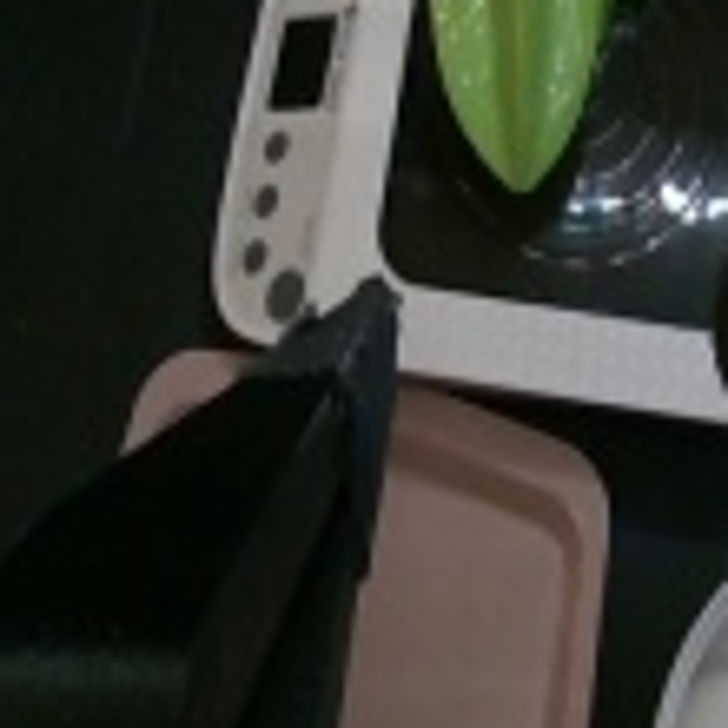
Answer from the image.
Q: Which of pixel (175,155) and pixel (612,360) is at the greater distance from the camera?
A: pixel (175,155)
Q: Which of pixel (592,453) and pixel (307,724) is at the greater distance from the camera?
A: pixel (592,453)
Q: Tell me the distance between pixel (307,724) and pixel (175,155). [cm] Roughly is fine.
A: 27
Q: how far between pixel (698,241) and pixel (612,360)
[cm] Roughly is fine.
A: 4
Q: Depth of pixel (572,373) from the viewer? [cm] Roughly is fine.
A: 30
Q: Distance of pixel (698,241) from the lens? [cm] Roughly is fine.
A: 31
